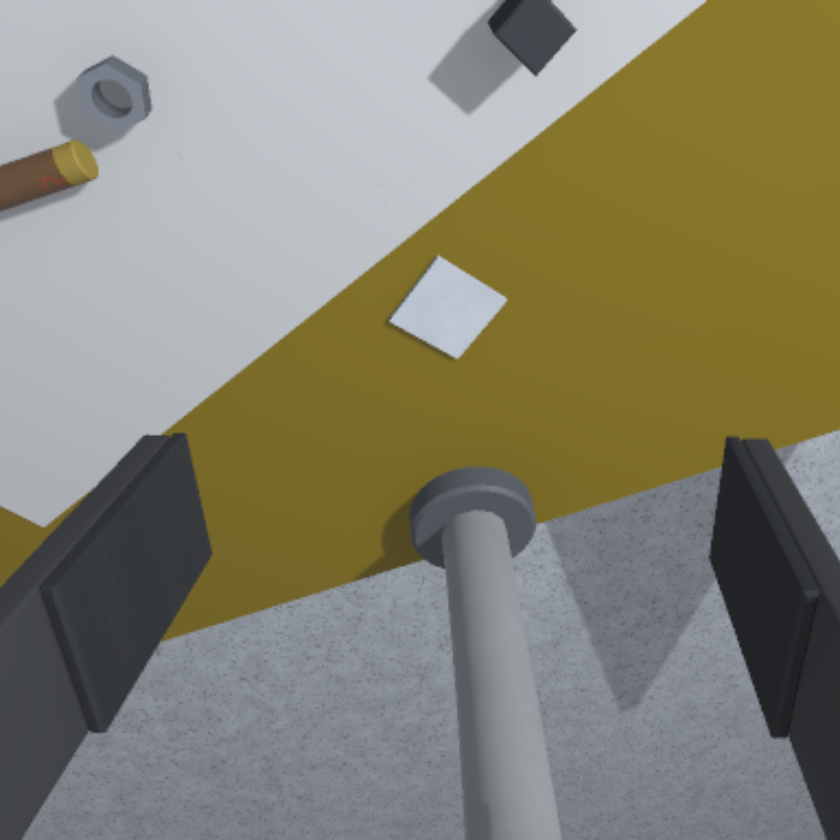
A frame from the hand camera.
Give the end-effector-frame move to the cube at (x=532, y=31), all three parts. Report lengths in cm. -> 1.3 cm right, 6.3 cm up, 27.8 cm forward.
Robot: what's my move to the nut in my own frame, on all axes in cm? -> 17.8 cm left, 3.1 cm up, 27.2 cm forward.
Vertical offset of the marker w.r.t. gripper axis, end-effector frame. Report lengths in cm. -> 0.3 cm up.
to reach the point at (x=143, y=145) the gripper should move how much each direction in its frame
Report lengths in cm. -> 17.2 cm left, 1.5 cm up, 28.5 cm forward.
lateral/vertical alignment correction for the point at (x=390, y=515)
Report lengths in cm. -> 8.6 cm left, 24.6 cm down.
What is the current distance between the fingertips and the tile at (x=447, y=307) in cm? -> Approx. 33.9 cm.
L/R offset to the marker from the tips in cm? -> 21.7 cm left.
